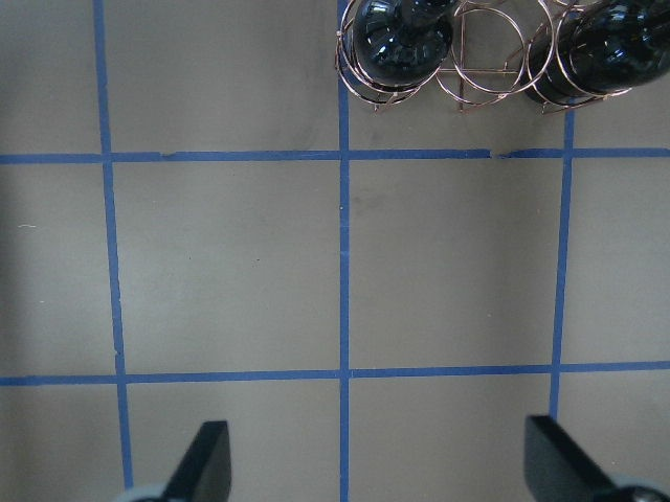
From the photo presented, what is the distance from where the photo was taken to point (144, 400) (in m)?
0.54

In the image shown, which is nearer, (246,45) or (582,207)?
(246,45)

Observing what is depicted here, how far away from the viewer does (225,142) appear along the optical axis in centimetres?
49.9

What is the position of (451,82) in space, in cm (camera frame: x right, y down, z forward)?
(11.3, -17.0, 49.7)

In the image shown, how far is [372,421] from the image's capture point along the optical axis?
1.802 ft

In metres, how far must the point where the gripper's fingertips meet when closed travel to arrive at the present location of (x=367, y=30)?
0.27

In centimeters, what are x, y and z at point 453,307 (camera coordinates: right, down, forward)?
(12.4, 6.7, 53.4)

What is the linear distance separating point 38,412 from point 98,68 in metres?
0.38

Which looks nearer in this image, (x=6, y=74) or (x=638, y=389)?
(x=6, y=74)

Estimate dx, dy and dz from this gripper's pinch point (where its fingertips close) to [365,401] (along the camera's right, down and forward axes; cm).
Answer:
(1.7, 11.3, 38.6)

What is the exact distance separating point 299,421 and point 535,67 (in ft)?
1.44

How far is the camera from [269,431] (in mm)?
547

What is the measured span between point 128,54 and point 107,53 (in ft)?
0.07

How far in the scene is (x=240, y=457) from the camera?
550 mm

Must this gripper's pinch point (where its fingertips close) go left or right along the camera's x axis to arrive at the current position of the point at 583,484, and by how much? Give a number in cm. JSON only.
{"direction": "right", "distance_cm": 4.5}

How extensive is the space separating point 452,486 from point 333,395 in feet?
0.59

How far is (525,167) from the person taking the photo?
51.4 cm

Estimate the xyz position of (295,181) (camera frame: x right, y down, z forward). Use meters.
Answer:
(-0.048, -0.070, 0.508)

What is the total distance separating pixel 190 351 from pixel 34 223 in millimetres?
211

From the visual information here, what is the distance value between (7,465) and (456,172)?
0.60 m

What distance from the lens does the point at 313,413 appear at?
1.790 feet

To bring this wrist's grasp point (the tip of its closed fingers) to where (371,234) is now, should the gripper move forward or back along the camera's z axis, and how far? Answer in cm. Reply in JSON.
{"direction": "forward", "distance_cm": 35.9}

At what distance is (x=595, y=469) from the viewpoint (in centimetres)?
11.3

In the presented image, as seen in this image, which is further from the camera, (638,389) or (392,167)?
(638,389)

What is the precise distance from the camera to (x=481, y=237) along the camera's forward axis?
52.3cm
